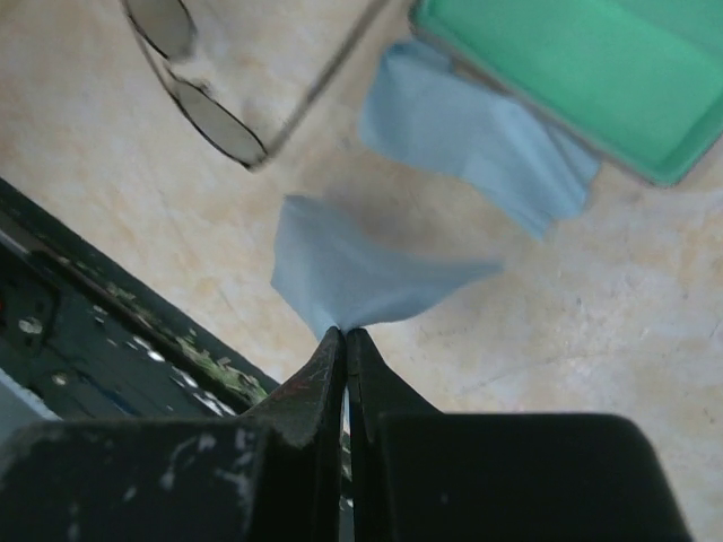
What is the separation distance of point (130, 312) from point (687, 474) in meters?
0.390

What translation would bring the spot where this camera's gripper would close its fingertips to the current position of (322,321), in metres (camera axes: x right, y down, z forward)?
(-0.009, -0.004, 0.000)

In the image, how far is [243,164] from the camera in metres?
0.281

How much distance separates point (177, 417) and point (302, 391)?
11.68 inches

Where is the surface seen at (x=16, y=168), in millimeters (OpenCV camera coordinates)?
(-281, -86, 357)

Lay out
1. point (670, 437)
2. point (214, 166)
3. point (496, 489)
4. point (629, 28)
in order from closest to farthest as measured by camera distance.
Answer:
point (496, 489)
point (629, 28)
point (670, 437)
point (214, 166)

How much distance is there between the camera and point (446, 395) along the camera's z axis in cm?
27.5

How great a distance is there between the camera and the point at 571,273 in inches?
9.52

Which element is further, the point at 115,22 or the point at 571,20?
the point at 115,22

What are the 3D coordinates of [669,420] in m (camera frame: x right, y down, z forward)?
(0.168, 0.079, 0.238)

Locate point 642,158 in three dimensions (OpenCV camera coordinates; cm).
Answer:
(14.0, -5.8, 21.9)

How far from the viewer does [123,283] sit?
1.140 feet

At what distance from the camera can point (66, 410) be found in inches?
14.63

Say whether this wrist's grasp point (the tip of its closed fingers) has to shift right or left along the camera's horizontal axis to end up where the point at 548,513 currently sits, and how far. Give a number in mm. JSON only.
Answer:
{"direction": "right", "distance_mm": 16}

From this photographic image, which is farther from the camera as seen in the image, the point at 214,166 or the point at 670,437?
the point at 214,166

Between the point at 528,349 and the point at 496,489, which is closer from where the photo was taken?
the point at 496,489

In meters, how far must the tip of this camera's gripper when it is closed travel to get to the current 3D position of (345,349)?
0.027

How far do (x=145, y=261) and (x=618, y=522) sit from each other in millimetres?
352

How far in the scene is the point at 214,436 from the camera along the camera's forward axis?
0.033 m

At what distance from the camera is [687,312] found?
0.746 feet

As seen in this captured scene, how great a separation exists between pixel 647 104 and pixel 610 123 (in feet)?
0.059

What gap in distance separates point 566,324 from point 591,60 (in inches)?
5.44

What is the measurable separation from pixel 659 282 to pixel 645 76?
0.104 m

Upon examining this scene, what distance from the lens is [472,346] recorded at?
265mm

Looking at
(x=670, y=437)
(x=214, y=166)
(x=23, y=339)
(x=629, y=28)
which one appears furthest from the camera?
(x=23, y=339)

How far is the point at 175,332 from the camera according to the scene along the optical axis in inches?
13.62

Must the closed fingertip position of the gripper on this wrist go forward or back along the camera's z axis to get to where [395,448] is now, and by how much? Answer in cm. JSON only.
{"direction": "back", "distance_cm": 11.6}
